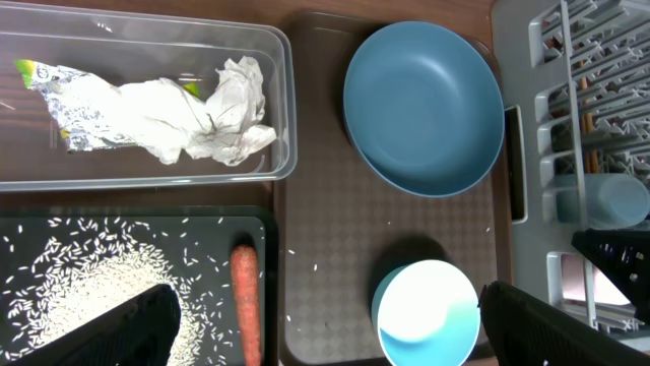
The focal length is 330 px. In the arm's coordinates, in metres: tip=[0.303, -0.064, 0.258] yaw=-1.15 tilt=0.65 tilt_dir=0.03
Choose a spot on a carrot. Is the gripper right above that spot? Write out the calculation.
Carrot: pixel (242, 257)
Going straight down, the gripper lands at: (256, 250)
Error right in the picture ≈ -0.014 m
Error up in the picture ≈ -0.007 m
Picture right, in the arm's axes = (cos(yaw), sin(yaw)) = (cos(-1.15), sin(-1.15)) = (0.408, -0.913)
Picture up, in the arm's axes = (-sin(yaw), cos(yaw)) = (0.913, 0.408)
Move = error right × picture right + error up × picture up = -0.014 × (0.408, -0.913) + (-0.007) × (0.913, 0.408) = (-0.012, 0.010) m
Goal = tip + move = (0.303, -0.064) + (-0.012, 0.010) = (0.291, -0.054) m
Distance to move = √((-0.012)² + 0.010²) = 0.016 m
Lined up (within 0.02 m)? 0.016 < 0.02, so yes
